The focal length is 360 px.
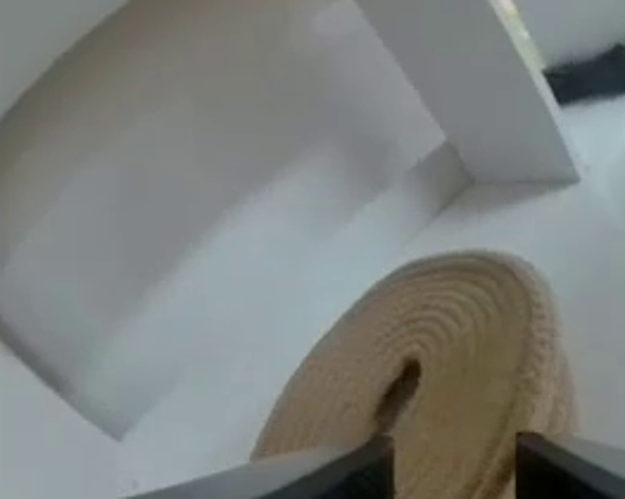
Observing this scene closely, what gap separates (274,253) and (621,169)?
1.663 feet

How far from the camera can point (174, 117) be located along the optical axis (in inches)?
22.06

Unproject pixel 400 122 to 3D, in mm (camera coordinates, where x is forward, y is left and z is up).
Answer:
(611, -144, 228)

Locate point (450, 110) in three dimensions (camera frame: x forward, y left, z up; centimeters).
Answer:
(45.5, -17.8, 19.7)

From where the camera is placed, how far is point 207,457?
0.491 metres

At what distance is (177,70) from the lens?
0.551m

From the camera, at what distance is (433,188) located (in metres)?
0.525

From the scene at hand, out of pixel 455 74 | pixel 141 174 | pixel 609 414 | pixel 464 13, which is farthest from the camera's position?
pixel 141 174

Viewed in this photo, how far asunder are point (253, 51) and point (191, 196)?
24.3 cm

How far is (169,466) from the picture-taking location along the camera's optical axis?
50.7cm

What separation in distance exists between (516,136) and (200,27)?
504 mm

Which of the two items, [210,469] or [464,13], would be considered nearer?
[464,13]

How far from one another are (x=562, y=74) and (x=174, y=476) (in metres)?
0.870

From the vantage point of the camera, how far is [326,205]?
610mm

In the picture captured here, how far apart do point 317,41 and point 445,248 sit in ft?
1.346

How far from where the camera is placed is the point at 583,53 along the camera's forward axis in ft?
1.391

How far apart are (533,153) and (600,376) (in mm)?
291

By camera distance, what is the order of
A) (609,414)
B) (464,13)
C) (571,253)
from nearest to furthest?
(609,414), (571,253), (464,13)

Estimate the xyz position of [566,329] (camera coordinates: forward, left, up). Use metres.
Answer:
(0.208, -0.178, -0.058)

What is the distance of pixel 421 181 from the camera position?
0.523 meters

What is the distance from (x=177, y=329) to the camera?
0.596 metres

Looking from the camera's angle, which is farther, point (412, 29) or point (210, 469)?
point (210, 469)

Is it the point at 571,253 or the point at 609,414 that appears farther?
the point at 571,253
